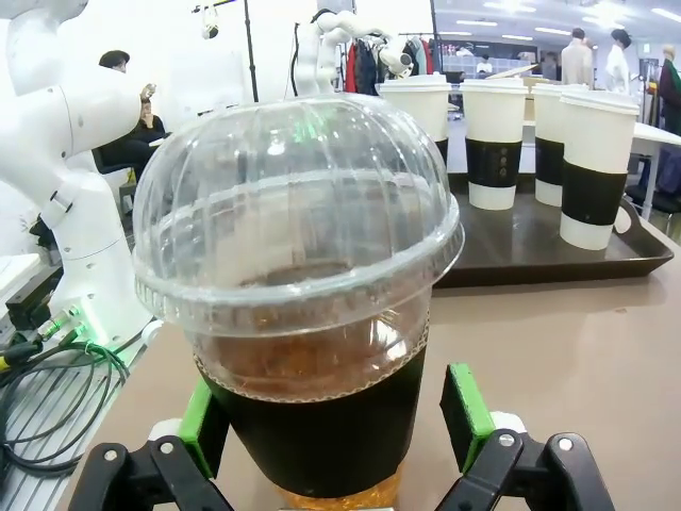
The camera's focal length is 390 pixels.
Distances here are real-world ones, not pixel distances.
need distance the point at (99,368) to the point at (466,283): approx. 0.496 meters
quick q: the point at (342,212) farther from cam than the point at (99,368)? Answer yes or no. no
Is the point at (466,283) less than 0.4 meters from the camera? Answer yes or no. yes
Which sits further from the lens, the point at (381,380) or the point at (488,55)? the point at (488,55)
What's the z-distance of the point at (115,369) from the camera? approx. 0.459 meters
